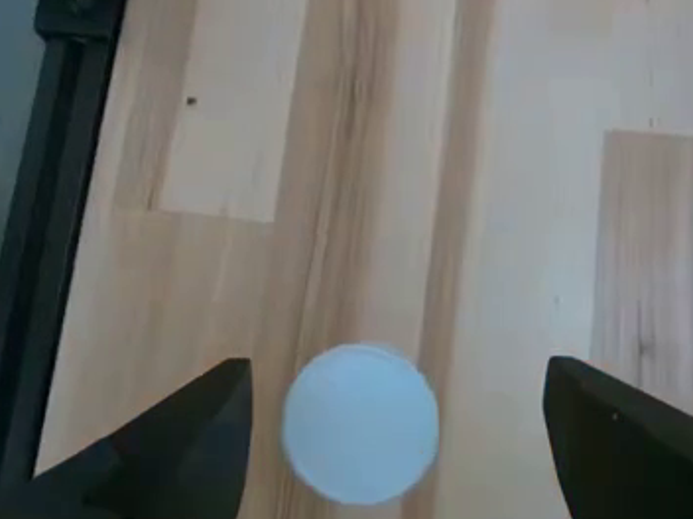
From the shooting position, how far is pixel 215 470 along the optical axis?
0.082 m

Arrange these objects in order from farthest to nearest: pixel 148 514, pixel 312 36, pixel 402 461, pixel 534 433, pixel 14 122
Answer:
1. pixel 14 122
2. pixel 312 36
3. pixel 534 433
4. pixel 402 461
5. pixel 148 514

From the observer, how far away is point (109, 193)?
0.607 ft

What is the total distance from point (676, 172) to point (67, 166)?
0.173m

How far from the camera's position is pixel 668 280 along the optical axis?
0.170 m

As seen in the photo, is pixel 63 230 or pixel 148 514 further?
pixel 63 230

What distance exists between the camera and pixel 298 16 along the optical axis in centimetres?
19.2

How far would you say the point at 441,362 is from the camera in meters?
0.169

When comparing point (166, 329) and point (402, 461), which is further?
point (166, 329)

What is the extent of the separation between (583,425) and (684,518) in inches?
0.95

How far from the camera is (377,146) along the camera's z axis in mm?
182

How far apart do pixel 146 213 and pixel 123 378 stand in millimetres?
47

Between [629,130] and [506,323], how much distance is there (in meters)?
0.065

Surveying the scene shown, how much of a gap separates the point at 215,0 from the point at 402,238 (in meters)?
0.094

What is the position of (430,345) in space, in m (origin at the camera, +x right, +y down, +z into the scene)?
(0.022, 0.023, 0.171)

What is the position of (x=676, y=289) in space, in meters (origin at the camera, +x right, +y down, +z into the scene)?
(0.088, 0.008, 0.169)

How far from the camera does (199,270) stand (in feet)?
0.586

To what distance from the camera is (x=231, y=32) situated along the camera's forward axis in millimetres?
193

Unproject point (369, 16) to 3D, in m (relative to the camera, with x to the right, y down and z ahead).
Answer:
(0.007, -0.072, 0.191)

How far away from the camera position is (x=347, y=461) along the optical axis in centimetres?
10.6

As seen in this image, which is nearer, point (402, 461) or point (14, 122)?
point (402, 461)

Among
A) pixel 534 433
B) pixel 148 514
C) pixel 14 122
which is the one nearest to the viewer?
pixel 148 514

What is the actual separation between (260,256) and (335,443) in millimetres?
81
